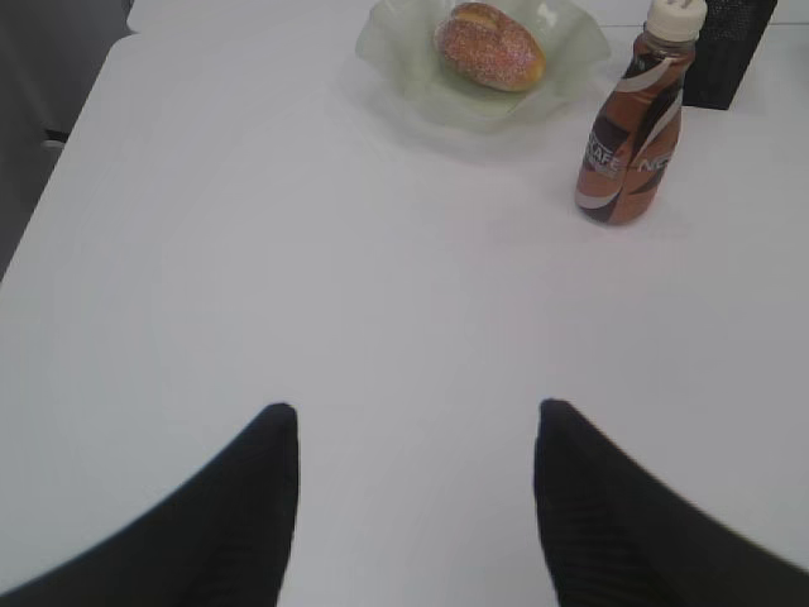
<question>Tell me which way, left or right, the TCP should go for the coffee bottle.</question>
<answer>right</answer>
